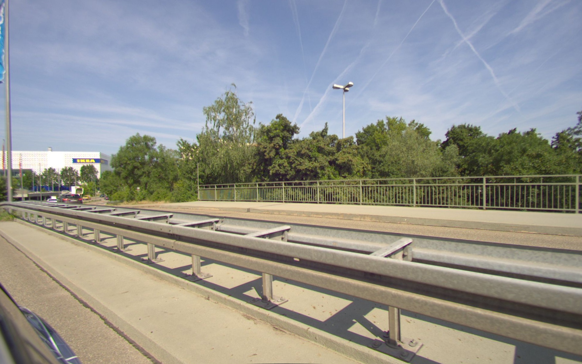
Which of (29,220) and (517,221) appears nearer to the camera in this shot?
(517,221)

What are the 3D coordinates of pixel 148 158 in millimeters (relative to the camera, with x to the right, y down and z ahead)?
(-15204, -2394, 33458)

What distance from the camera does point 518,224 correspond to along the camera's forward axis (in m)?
8.00

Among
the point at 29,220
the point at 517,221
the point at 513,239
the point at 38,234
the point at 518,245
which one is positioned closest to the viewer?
the point at 518,245

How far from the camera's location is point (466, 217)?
30.2 ft

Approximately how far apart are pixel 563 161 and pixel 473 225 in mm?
28533

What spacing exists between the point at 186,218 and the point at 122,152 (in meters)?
25.9

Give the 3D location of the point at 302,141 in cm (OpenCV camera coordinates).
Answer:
(110, -263, 2049)

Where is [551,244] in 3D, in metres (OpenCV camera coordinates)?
(5.51, 1.28, 6.29)

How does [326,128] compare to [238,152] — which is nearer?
[326,128]

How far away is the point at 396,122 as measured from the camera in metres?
50.4

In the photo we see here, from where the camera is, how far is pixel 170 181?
45.9 m

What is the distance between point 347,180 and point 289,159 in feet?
13.8

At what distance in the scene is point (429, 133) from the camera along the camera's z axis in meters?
51.9

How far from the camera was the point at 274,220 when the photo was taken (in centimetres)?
1152

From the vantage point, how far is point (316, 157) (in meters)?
17.4

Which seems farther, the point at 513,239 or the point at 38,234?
the point at 38,234

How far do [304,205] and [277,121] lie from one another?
615 centimetres

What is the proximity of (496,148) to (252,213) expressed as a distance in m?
36.0

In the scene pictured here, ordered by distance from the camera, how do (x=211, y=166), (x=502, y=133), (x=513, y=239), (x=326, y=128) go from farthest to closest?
(x=502, y=133), (x=211, y=166), (x=326, y=128), (x=513, y=239)

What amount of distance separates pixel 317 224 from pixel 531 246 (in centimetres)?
554

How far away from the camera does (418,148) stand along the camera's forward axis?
38206 millimetres

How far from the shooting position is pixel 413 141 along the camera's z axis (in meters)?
37.8
